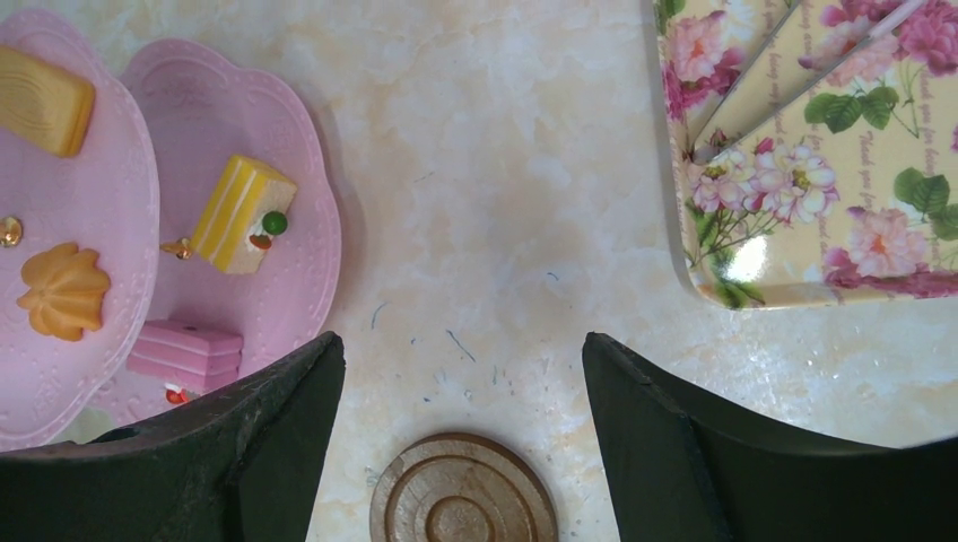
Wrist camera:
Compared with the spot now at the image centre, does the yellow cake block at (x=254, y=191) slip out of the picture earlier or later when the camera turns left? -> later
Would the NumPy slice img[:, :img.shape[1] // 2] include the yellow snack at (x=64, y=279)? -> yes
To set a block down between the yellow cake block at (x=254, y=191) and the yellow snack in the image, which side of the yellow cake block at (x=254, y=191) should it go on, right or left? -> left
